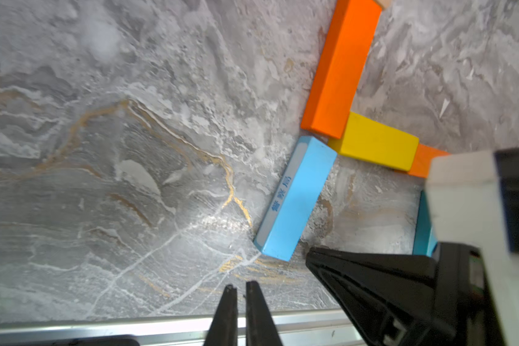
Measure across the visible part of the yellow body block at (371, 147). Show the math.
Real size ~ 3.0 cm
Edges: (366, 161), (381, 124)
Apparent size = sqrt((381 - 366)**2 + (161 - 124)**2) = 40 px
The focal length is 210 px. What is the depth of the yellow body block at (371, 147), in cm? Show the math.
Distance from the camera = focal length * real size / apparent size = 210 * 3.0 / 40 = 15.8 cm
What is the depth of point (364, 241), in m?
0.210
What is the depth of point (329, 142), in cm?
16.4
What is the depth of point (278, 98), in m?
0.143
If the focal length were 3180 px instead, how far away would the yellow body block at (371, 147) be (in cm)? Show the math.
Distance from the camera = focal length * real size / apparent size = 3180 * 3.0 / 40 = 238.5 cm
